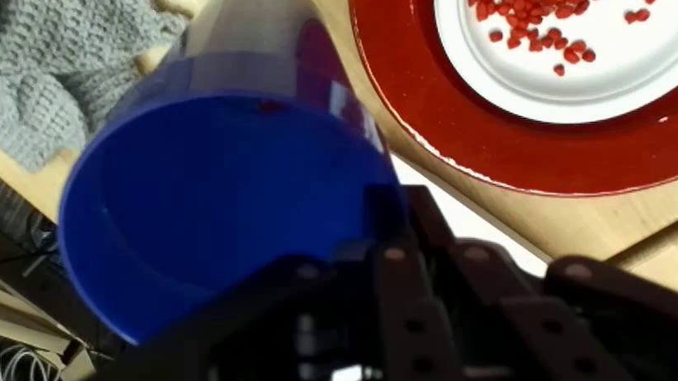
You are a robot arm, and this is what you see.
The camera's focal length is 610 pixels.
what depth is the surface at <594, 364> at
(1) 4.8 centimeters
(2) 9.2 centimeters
(2)
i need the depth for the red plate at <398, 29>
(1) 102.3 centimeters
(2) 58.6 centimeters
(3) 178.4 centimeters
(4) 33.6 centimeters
(4)
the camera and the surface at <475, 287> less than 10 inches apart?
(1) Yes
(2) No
(1)
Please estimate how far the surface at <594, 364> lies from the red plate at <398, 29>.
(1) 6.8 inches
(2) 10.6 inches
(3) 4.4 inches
(2)
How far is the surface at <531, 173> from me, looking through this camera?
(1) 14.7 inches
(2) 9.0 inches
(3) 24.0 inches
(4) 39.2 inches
(1)
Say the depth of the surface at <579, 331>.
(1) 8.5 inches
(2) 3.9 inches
(2)
